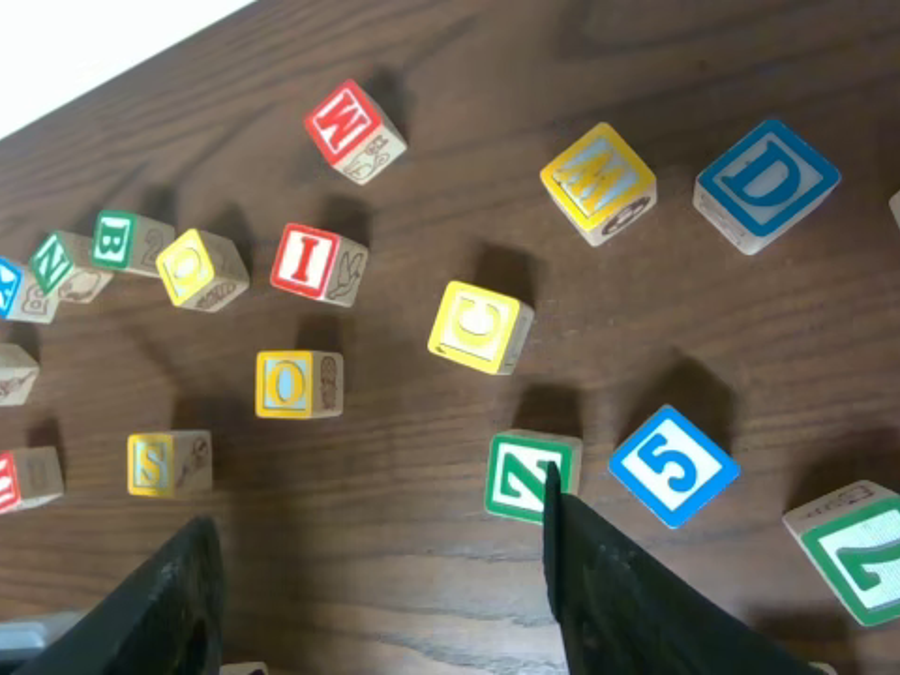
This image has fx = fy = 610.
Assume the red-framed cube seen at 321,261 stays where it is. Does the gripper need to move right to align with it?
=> Nope
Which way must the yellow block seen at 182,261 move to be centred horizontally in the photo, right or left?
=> Right
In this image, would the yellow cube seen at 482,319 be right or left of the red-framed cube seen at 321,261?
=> Right
